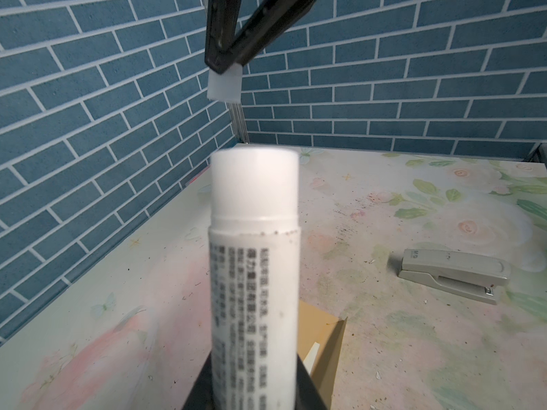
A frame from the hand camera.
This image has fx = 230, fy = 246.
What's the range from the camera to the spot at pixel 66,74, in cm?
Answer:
39.3
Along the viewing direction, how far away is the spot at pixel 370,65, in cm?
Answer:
57.4
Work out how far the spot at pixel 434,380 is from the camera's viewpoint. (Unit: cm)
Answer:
24.5
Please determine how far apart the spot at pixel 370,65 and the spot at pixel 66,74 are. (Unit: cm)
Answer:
61.6
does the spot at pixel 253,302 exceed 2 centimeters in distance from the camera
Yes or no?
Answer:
yes
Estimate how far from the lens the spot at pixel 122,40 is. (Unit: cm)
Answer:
46.7
